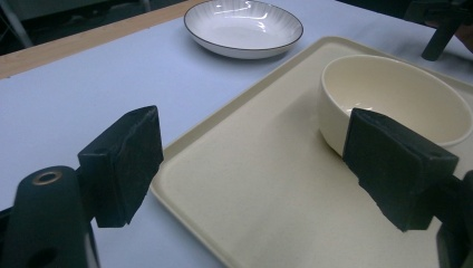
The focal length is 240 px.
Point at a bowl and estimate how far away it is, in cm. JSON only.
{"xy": [243, 29], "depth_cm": 41.2}
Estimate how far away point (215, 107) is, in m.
0.28
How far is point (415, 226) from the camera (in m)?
0.07
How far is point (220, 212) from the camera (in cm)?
19.2
